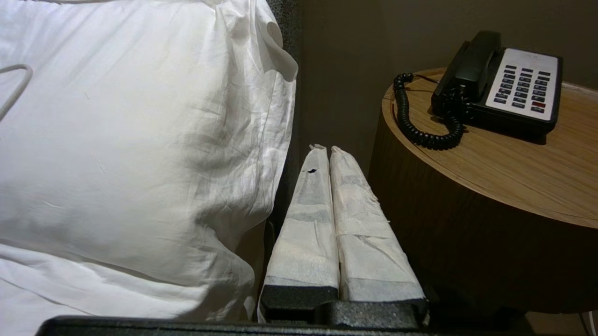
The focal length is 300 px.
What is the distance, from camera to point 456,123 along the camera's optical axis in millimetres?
395

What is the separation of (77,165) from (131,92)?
3.46 inches

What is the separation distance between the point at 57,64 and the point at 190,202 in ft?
0.725

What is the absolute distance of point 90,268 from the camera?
0.241 meters

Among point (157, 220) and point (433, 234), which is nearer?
point (157, 220)

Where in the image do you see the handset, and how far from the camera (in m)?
[469, 63], 0.430 m

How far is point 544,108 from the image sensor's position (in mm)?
385

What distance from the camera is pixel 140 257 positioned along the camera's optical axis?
0.238 m

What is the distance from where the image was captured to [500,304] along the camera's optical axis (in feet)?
1.252

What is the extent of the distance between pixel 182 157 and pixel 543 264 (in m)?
0.390

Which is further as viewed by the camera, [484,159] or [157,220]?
[484,159]

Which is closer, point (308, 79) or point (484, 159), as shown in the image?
point (484, 159)

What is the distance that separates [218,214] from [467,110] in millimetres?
348

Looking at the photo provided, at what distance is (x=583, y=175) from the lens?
13.71 inches

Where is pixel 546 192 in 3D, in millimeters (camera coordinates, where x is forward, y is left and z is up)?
(324, -264, -22)

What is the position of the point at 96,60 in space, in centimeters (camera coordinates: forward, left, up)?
(31.7, 21.6, 11.9)

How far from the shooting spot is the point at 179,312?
9.34 inches

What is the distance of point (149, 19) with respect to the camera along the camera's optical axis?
368mm
